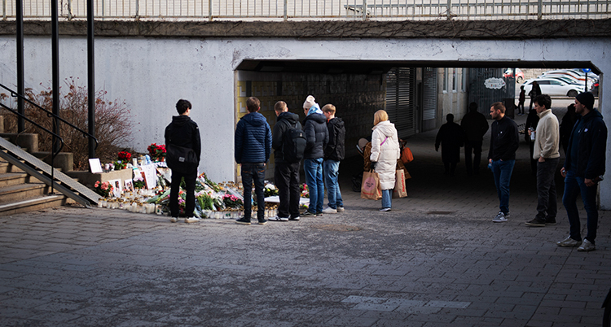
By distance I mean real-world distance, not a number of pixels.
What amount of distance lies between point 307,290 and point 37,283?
2.48 metres

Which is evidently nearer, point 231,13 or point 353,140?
point 231,13

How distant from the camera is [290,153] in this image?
31.7 ft

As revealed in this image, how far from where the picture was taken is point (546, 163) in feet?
30.8

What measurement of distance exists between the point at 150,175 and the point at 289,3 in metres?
4.71

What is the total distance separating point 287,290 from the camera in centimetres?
623

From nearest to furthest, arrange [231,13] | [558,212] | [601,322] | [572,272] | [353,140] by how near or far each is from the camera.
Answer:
[601,322]
[572,272]
[558,212]
[231,13]
[353,140]

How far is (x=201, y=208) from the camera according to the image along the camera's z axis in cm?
1046

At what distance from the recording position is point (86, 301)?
227 inches

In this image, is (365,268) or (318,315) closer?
(318,315)

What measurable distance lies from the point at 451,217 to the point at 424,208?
1106mm

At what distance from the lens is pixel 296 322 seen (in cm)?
527

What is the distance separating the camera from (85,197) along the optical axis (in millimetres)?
11164

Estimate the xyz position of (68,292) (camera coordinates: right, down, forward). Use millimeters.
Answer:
(-2084, 1137, 6031)

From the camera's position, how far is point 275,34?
1279 centimetres

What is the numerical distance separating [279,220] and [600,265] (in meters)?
4.51

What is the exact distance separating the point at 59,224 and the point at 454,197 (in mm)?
7414

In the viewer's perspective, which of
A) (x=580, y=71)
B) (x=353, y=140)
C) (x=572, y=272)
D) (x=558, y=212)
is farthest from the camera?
(x=580, y=71)

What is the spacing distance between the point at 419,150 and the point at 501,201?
12.5 m

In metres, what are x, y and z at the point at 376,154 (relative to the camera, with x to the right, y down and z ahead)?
(1.14, -0.14, 10.99)

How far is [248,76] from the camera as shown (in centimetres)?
1381

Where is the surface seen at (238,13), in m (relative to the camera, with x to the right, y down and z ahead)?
(-1.34, -2.99, 13.62)

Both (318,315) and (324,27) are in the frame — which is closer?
(318,315)
